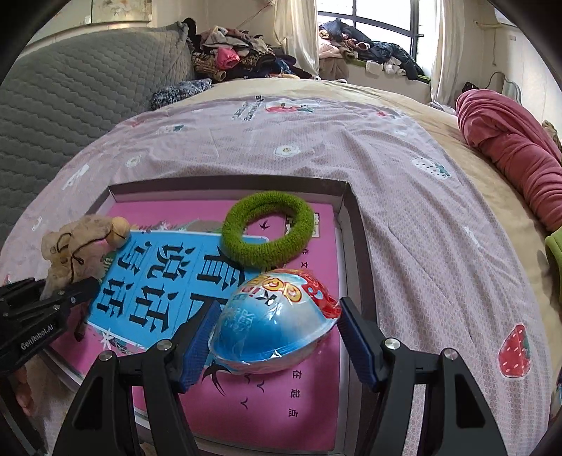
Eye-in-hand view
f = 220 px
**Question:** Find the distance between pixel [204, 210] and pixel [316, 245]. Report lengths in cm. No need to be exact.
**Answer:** 12 cm.

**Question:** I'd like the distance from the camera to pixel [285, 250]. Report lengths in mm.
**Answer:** 162 mm.

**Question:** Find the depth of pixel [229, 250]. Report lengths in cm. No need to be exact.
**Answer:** 17 cm.

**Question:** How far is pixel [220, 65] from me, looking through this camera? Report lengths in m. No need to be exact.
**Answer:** 1.04 m.

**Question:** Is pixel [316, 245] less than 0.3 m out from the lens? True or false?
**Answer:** True.

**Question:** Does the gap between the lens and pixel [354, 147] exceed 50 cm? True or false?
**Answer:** False.

